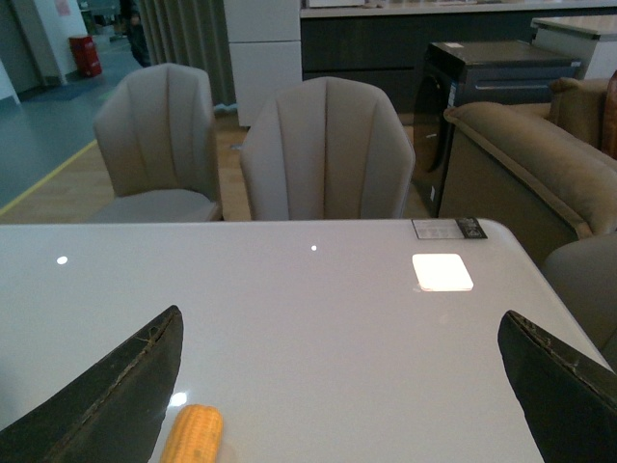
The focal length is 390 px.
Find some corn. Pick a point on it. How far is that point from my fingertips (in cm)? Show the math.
Where the fingertips would meet: at (338, 322), depth ≈ 10.0 cm
Corn: at (194, 439), depth ≈ 37.7 cm
Forward = object depth − fingertip depth = 37.7 − 10.0 = 27.7 cm
Right of the fingertips ≈ -12.1 cm
Down from the fingertips ≈ 17.9 cm
Distance = √(forward² + right² + down²) = √(27.7² + (-12.1)² + 17.9²) = 35.1 cm
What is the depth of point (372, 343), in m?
0.555
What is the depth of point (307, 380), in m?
0.497
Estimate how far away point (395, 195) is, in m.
0.957
